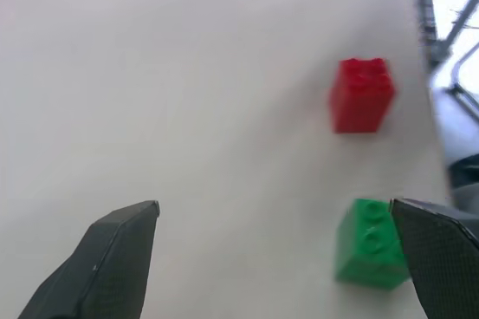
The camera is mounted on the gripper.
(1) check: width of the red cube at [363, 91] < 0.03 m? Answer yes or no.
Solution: No.
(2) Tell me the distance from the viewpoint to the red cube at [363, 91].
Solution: Estimated at 0.200 m.
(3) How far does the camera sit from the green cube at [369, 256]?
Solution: About 0.145 m from the camera.
